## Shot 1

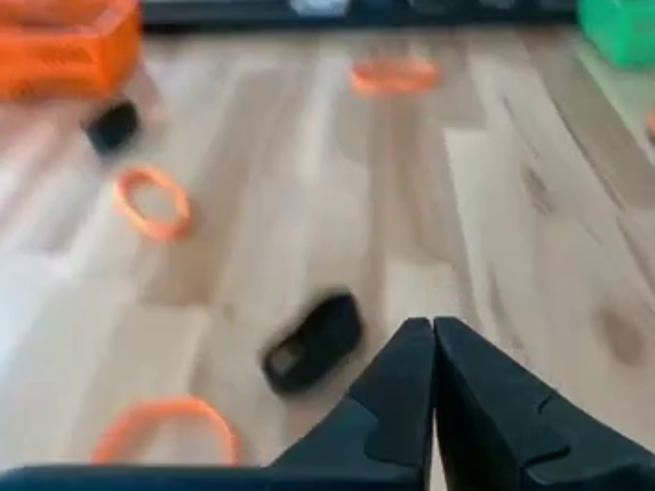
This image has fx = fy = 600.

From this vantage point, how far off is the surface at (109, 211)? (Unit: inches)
roughly 14.8 inches
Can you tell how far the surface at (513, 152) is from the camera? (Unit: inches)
roughly 15.6 inches
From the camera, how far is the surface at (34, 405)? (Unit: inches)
roughly 10.5 inches
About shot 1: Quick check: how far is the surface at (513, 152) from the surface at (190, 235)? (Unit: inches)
roughly 8.5 inches
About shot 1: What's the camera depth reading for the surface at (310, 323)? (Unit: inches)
roughly 10.4 inches
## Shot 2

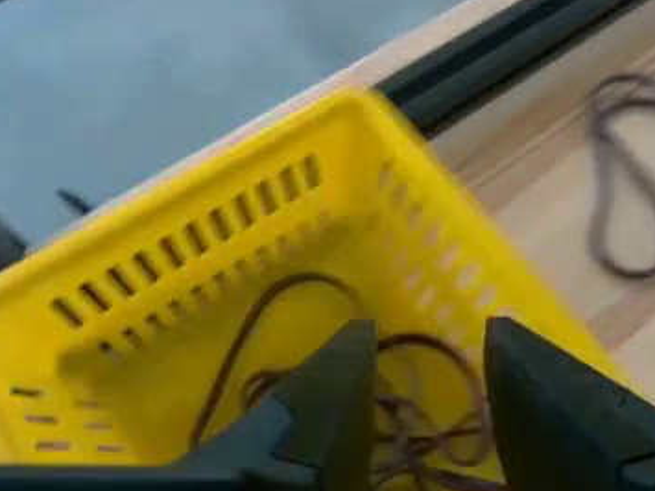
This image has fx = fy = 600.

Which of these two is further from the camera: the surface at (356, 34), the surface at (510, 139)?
the surface at (356, 34)
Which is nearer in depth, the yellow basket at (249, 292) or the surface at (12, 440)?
the surface at (12, 440)
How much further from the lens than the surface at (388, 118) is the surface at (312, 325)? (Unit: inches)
roughly 1.4 inches
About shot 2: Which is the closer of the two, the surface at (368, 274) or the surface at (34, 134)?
the surface at (368, 274)
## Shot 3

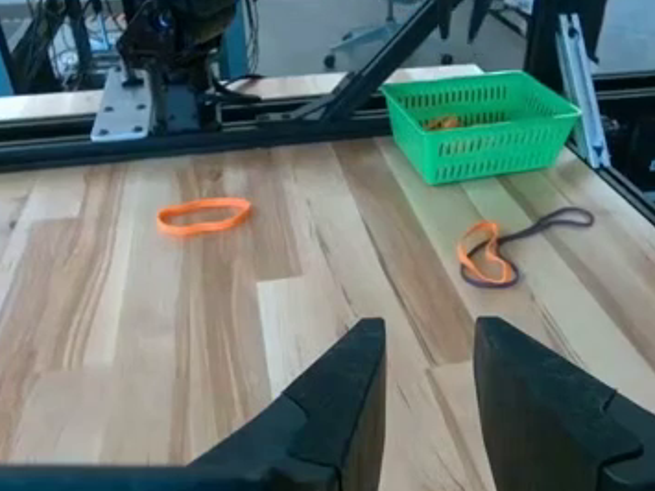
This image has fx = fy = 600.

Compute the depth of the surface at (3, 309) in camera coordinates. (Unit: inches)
roughly 16.0 inches
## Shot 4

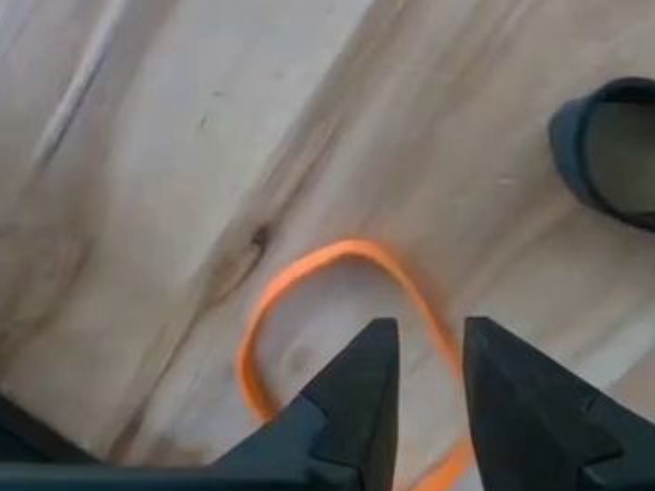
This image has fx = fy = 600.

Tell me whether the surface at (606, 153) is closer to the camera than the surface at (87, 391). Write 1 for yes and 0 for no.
1
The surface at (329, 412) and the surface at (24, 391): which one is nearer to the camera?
the surface at (329, 412)
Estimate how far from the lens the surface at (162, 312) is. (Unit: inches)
roughly 5.6 inches
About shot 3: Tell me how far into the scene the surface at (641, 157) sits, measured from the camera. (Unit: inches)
roughly 25.7 inches
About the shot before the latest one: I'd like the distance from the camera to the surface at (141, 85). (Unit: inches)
roughly 25.7 inches
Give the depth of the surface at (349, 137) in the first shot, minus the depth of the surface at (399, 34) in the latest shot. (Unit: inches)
12.2 inches
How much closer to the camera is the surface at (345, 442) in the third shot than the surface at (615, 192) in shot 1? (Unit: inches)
11.4 inches
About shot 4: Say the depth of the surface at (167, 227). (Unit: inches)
roughly 5.4 inches
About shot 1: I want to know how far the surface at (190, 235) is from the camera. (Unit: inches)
roughly 13.8 inches
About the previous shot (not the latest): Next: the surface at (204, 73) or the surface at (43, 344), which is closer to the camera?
the surface at (43, 344)
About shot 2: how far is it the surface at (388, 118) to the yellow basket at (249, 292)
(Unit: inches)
roughly 2.8 inches
